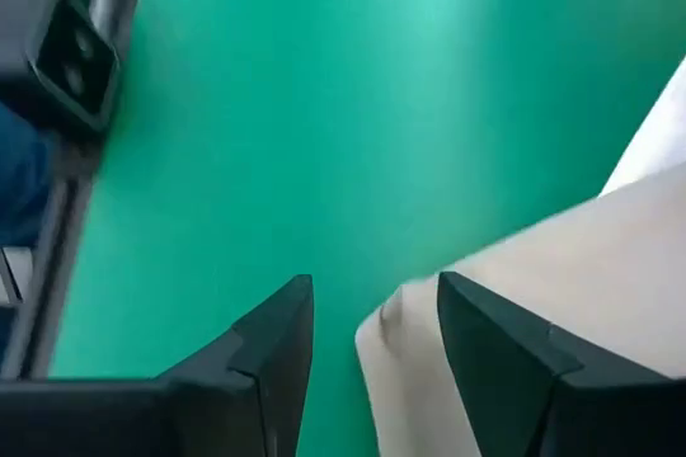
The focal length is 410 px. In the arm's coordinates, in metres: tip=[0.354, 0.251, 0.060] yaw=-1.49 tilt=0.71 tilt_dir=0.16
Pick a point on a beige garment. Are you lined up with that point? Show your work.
Beige garment: at (621, 268)
Spot straight below the gripper: (371, 325)
Error right in the image ≈ 0.094 m
Error up in the image ≈ 0.019 m
Image right, in the arm's axes = (cos(yaw), sin(yaw)) = (cos(-1.49), sin(-1.49)) = (0.081, -0.997)
Image up, in the arm's axes = (-sin(yaw), cos(yaw)) = (0.997, 0.081)
Move = error right × image right + error up × image up = 0.094 × (0.081, -0.997) + 0.019 × (0.997, 0.081) = (0.027, -0.092) m
Goal = tip + move = (0.354, 0.251) + (0.027, -0.092) = (0.381, 0.159) m
Distance to move = √(0.027² + (-0.092)²) = 0.096 m
Lined up (within 0.02 m)? 0.096 ≥ 0.02, so no
